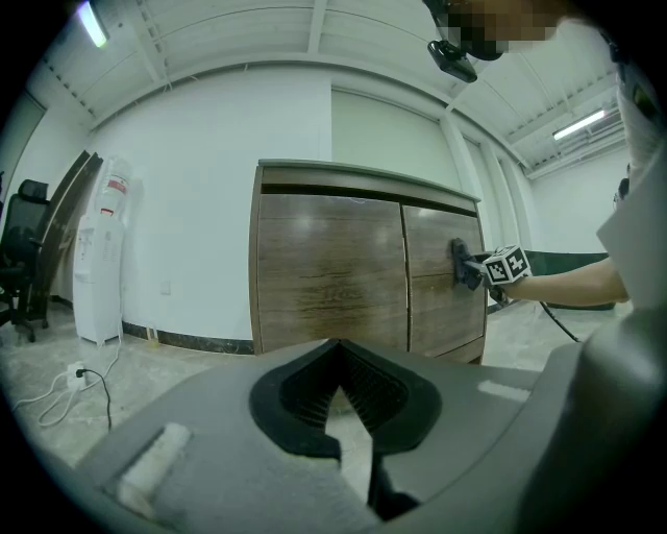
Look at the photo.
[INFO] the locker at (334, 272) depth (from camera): 14 inches
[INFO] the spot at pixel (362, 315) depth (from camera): 14 inches
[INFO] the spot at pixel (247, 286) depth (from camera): 30 inches
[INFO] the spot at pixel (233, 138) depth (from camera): 32 inches
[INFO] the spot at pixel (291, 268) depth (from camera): 13 inches
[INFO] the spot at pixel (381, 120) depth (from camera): 50 inches
